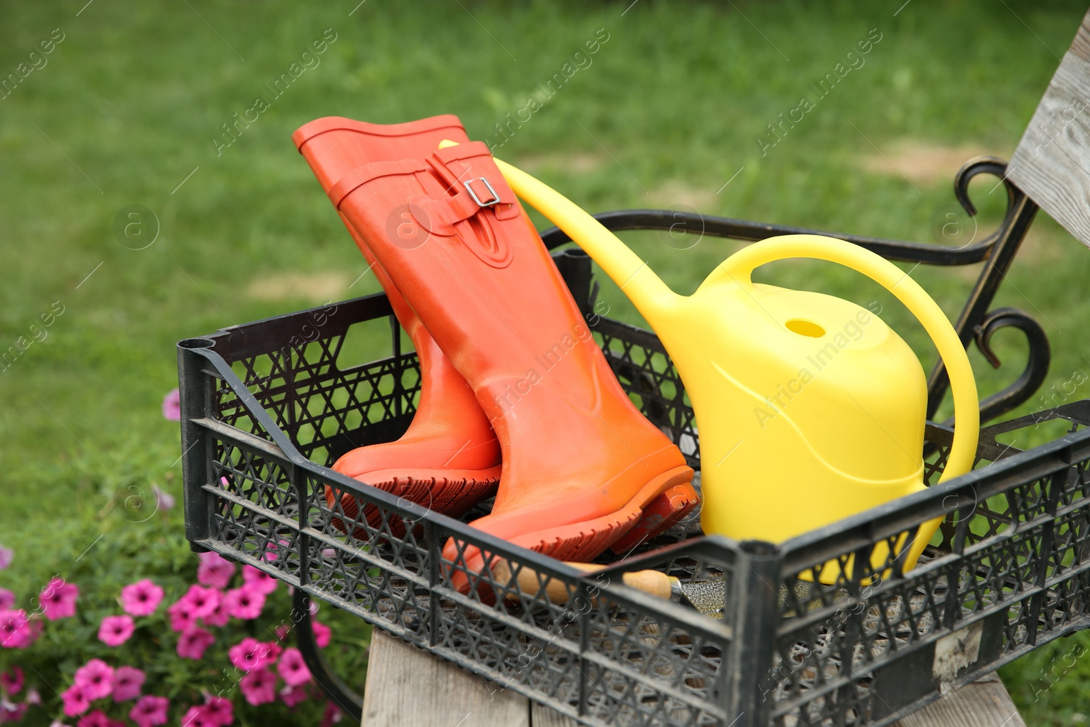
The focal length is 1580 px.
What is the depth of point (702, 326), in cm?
105.7
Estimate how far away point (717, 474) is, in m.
1.069
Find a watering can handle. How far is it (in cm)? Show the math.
Location: (905, 296)
Edges: (779, 236), (979, 405)
Size in pixels = sqrt((979 - 779)^2 + (405 - 236)^2) = 262 px
Physical size: about 16.8 cm
Depth = focal length * physical size / size in pixels = 1580 * 16.8 / 262 = 101.3 cm
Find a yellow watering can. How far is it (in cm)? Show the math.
Location: (790, 381)
Edges: (496, 163), (941, 519)
Size in pixels = sqrt((941 - 496)^2 + (519 - 163)^2) = 570 px
Physical size: about 37.3 cm
Depth = focal length * physical size / size in pixels = 1580 * 37.3 / 570 = 103.4 cm
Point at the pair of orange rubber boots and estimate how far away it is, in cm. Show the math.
Location: (492, 354)
Edges: (361, 122), (599, 550)
Size in pixels = sqrt((599 - 361)^2 + (550 - 122)^2) = 490 px
Physical size: about 34.3 cm
Depth = focal length * physical size / size in pixels = 1580 * 34.3 / 490 = 110.6 cm
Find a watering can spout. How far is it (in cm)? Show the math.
Location: (599, 246)
Edges: (496, 159), (670, 312)
Size in pixels = sqrt((670 - 496)^2 + (312 - 159)^2) = 232 px
Physical size: about 16.6 cm
Depth = focal length * physical size / size in pixels = 1580 * 16.6 / 232 = 113.1 cm
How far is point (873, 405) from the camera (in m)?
1.003
